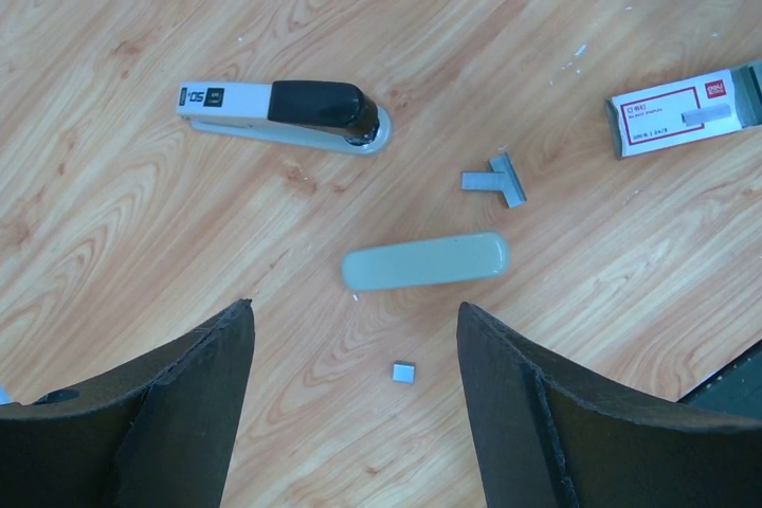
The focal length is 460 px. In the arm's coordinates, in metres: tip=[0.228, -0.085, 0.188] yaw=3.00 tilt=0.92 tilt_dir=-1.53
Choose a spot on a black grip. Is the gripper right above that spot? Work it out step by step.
Black grip: pixel (288, 106)
Spot straight below the gripper: (406, 288)
Offset right in the picture ≈ -0.073 m
Offset up in the picture ≈ 0.112 m
Picture right, in the arm's axes = (cos(yaw), sin(yaw)) = (cos(3.00), sin(3.00)) = (-0.990, 0.141)
Picture up, in the arm's axes = (-sin(yaw), cos(yaw)) = (-0.141, -0.990)
Move = offset right × picture right + offset up × picture up = -0.073 × (-0.990, 0.141) + 0.112 × (-0.141, -0.990) = (0.056, -0.121) m
Target = tip + move = (0.228, -0.085) + (0.056, -0.121) = (0.284, -0.206) m
Length of the move = √(0.056² + (-0.121)²) = 0.133 m
Lined up (within 0.02 m)? 0.133 ≥ 0.02, so no
